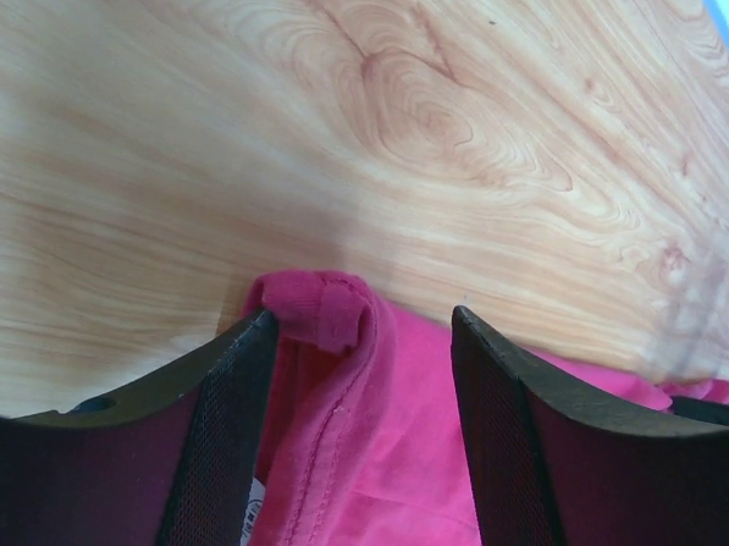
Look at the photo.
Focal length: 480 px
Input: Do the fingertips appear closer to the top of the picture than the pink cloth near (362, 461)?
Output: yes
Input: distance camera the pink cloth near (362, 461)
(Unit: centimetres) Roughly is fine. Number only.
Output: 17
